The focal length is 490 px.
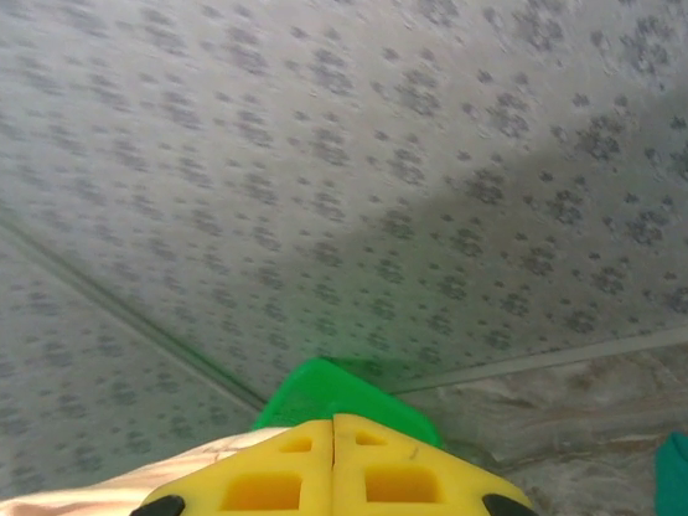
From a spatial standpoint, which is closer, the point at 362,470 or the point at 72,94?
the point at 362,470

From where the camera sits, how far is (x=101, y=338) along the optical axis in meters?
0.828

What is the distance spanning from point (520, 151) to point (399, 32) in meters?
0.167

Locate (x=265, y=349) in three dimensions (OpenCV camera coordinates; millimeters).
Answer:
(-144, 168, 886)

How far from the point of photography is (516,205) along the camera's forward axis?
0.532 meters

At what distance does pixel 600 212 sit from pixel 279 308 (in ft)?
1.558

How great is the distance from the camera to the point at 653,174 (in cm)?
47.1

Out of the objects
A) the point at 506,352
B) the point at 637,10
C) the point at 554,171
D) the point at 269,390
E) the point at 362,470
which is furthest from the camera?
the point at 269,390

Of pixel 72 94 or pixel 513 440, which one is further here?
pixel 513 440

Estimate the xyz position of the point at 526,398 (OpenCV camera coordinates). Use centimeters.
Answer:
(24.8, 19.2, 66.5)

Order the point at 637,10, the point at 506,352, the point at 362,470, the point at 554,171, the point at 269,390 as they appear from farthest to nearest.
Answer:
the point at 269,390, the point at 506,352, the point at 554,171, the point at 637,10, the point at 362,470

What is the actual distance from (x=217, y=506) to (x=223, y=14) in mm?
469

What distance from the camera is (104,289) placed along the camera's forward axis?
845mm

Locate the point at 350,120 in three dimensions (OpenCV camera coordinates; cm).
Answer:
(0.6, -14.1, 49.9)

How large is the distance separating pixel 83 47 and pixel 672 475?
73.1 centimetres

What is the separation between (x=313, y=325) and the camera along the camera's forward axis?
0.794m

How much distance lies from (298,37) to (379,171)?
16.5 centimetres

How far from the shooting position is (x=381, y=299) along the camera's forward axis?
2.310ft

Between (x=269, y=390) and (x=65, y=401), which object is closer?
(x=65, y=401)

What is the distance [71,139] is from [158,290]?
304 millimetres

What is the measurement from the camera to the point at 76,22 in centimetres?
48.0

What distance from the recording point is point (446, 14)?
0.404 m

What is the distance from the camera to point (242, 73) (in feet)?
1.587
